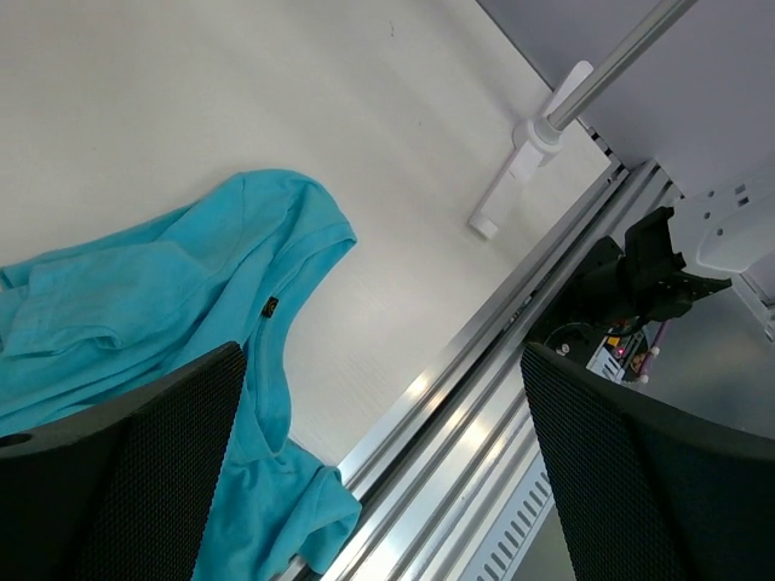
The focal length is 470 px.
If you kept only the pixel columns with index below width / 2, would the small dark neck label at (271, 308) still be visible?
yes
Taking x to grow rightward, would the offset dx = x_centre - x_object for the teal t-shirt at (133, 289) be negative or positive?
positive
